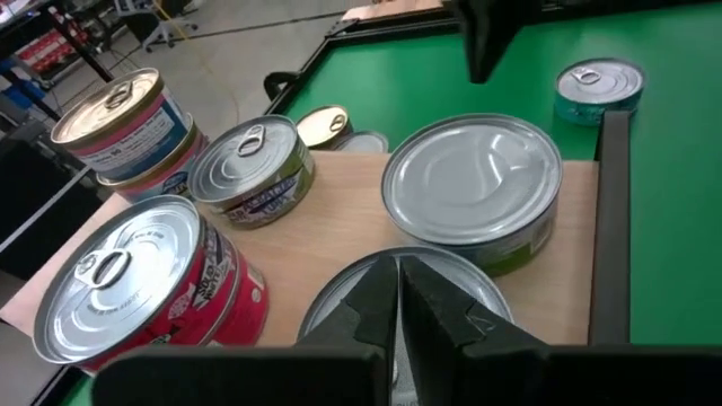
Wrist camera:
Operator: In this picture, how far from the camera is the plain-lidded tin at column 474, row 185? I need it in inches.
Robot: 7 in or so.
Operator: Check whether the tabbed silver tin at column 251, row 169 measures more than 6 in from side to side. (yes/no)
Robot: no
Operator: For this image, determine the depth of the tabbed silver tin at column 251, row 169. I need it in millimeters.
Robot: 245 mm.
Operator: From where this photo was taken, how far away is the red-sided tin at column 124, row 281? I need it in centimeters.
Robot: Around 17 cm.
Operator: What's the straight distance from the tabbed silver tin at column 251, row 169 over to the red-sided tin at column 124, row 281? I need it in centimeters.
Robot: Roughly 10 cm in a straight line.
